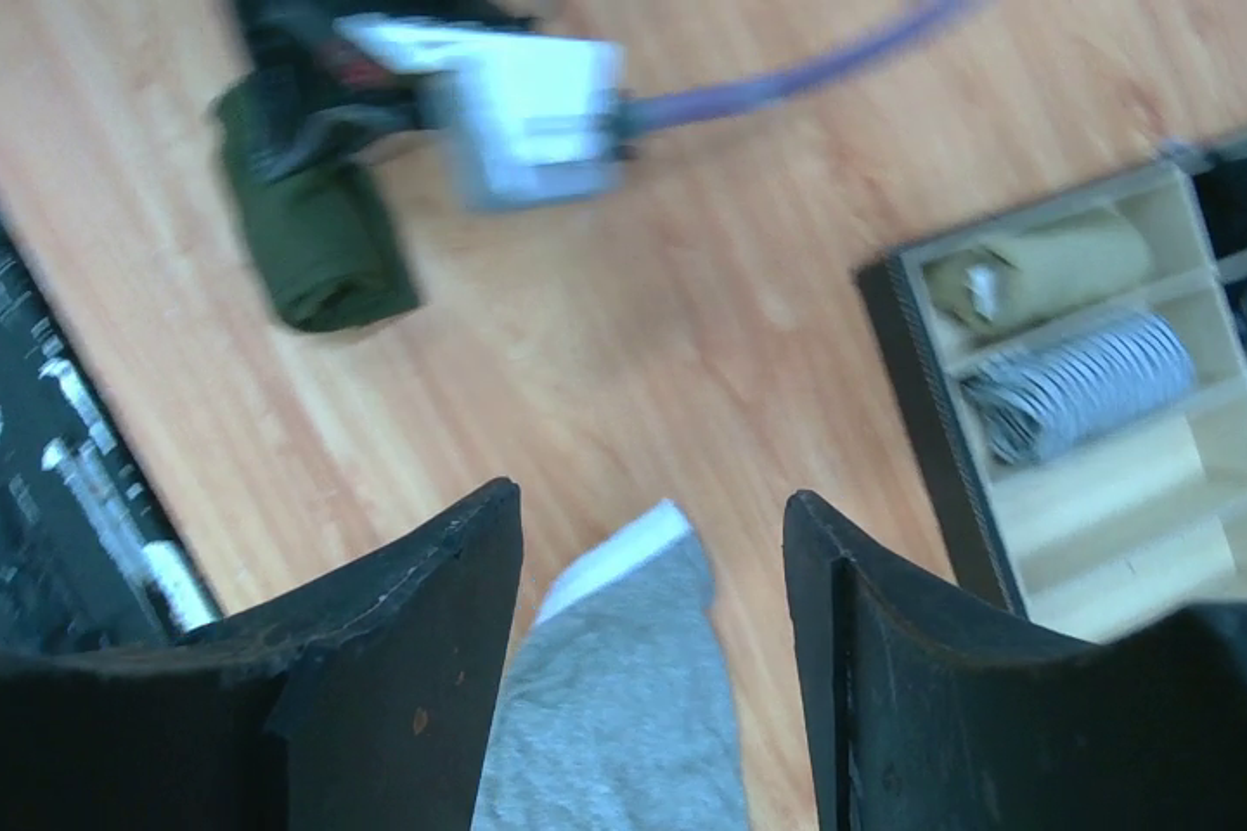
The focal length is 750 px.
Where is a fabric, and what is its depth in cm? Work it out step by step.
Position in the image: (312, 215)
Edges: (241, 226), (370, 180)
Apparent size = sqrt((370 - 241)^2 + (226 - 180)^2) = 137 px
Real size ≈ 5.7 cm
Distance = focal length * real size / apparent size = 750 * 5.7 / 137 = 31.2 cm
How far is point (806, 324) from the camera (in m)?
0.383
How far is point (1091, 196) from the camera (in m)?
0.365
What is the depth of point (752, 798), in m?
0.369
